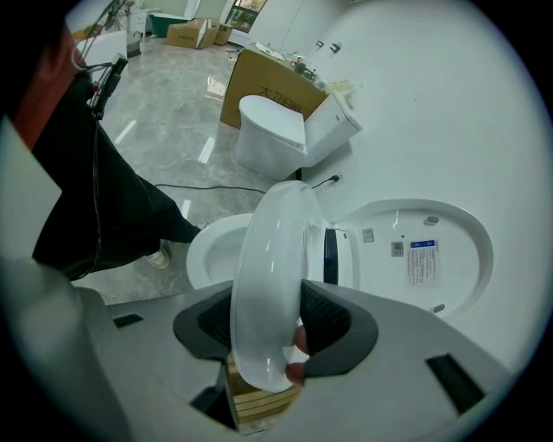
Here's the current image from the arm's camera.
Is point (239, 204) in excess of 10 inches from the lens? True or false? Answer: true
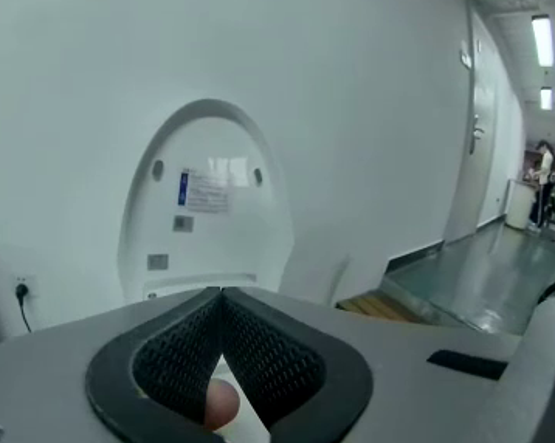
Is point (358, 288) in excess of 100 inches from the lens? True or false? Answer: false
